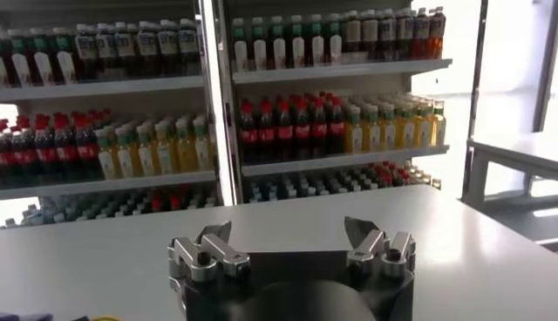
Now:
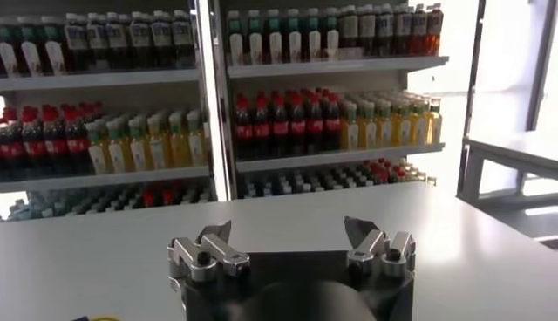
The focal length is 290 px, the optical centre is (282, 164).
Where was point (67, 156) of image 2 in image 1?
[78, 162]
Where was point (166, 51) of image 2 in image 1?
[173, 58]
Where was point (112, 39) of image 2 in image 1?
[120, 48]
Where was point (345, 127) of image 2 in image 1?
[349, 131]
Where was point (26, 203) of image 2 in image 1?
[38, 208]
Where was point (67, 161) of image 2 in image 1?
[78, 167]
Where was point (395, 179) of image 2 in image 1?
[400, 181]
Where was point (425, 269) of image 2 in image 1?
[426, 269]
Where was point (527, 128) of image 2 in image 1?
[533, 129]
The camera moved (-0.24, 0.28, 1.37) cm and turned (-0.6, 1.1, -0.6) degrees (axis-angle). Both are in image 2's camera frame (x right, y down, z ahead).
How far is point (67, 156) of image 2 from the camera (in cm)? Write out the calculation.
Match in image 1: (78, 162)
Lens distortion: small
Corrected for the turn = (78, 162) rotated by (0.6, -1.1, 0.6) degrees = (70, 157)
Parallax in x = 70 - 67 = 3 px, too small to triangulate
Depth by eye ≈ 107.3 cm
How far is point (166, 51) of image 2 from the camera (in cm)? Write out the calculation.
Match in image 1: (173, 58)
Lens distortion: small
Corrected for the turn = (173, 58) rotated by (0.6, -1.1, 0.6) degrees = (167, 53)
Parallax in y = 53 - 51 = 2 px, too small to triangulate
Depth by eye ≈ 105.7 cm
